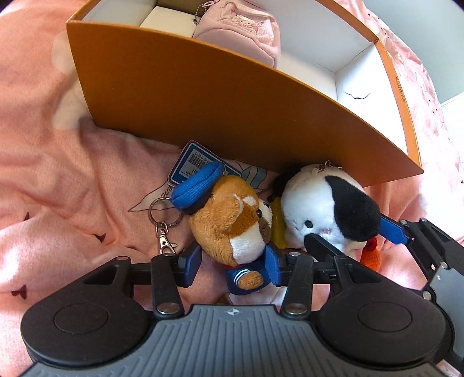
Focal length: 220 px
Q1. If this photo were rotated 90 degrees counterclockwise, would the black ear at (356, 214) be above or below the pink pouch?
A1. above

Q2. A card covers exactly one half of the image, left or right. Which half must it be if the black ear is hidden?
A2. right

